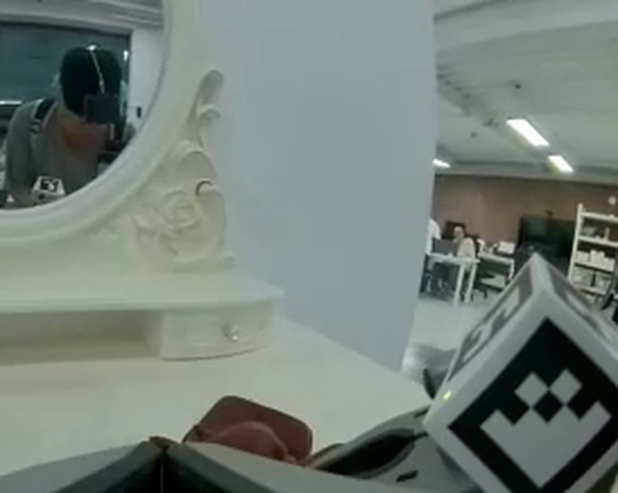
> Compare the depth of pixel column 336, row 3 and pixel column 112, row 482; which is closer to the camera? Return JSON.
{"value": "pixel column 112, row 482"}
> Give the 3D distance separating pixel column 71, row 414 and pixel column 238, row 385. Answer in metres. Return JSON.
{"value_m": 0.189}
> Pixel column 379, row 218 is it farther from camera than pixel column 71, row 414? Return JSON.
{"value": true}
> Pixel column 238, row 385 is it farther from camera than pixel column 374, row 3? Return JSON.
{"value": false}
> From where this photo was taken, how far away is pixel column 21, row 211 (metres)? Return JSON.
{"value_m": 0.322}
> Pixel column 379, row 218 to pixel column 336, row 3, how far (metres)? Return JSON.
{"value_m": 0.481}
